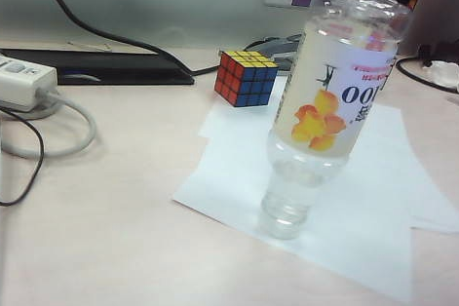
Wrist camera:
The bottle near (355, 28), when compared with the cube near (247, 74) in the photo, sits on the right.
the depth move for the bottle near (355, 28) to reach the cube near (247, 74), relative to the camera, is farther
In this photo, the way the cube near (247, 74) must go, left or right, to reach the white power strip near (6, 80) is left.
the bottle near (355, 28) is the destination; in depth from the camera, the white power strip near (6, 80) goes closer
